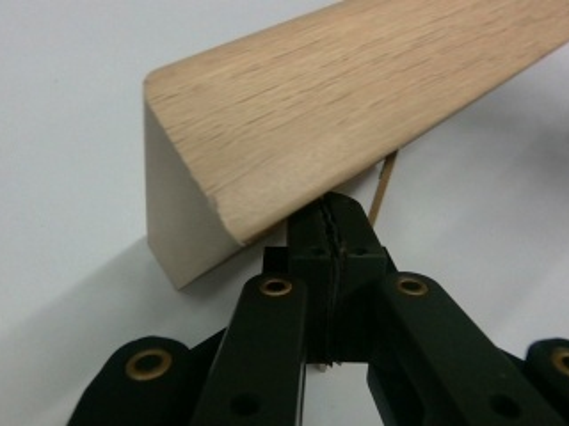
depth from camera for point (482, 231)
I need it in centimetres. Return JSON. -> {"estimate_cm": 19.1}
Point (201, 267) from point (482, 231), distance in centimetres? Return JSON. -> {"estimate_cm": 14.2}
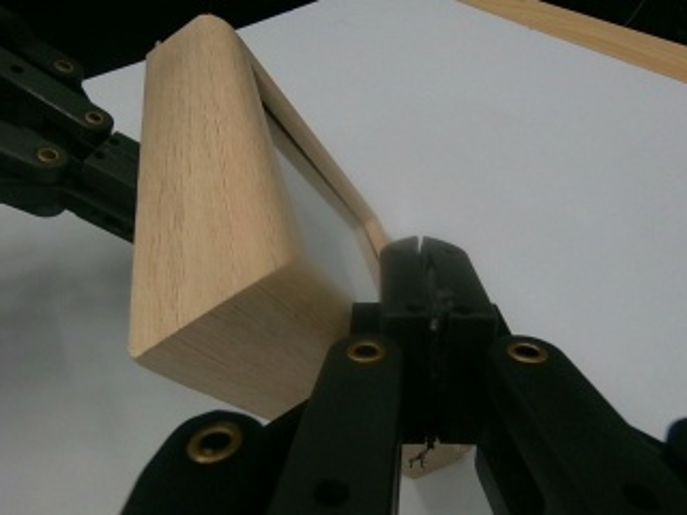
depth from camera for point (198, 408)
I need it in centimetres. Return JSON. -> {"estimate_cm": 19.1}
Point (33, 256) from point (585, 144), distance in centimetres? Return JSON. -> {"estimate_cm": 32.3}
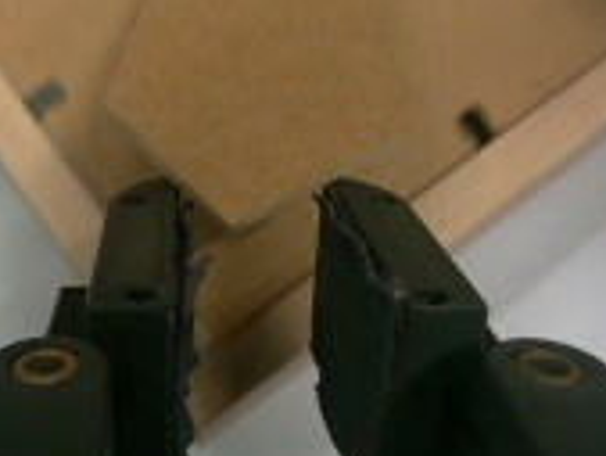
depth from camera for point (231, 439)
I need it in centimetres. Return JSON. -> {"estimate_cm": 14.3}
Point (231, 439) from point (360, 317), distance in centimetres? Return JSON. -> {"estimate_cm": 6.7}
